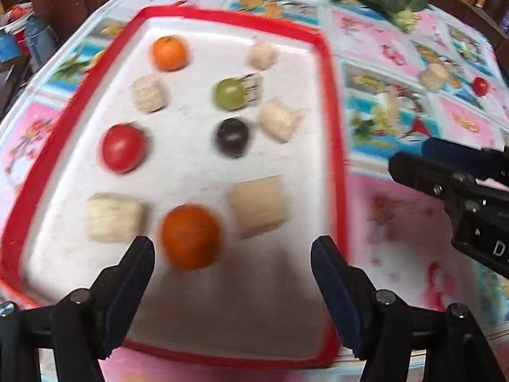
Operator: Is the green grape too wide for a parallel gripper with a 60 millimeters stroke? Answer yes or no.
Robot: No
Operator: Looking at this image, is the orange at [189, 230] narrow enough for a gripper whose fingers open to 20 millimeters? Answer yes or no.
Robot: No
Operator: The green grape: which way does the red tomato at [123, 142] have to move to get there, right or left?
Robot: Right
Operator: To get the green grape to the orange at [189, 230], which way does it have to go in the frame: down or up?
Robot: Down
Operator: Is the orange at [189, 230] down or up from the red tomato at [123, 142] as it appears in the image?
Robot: Down
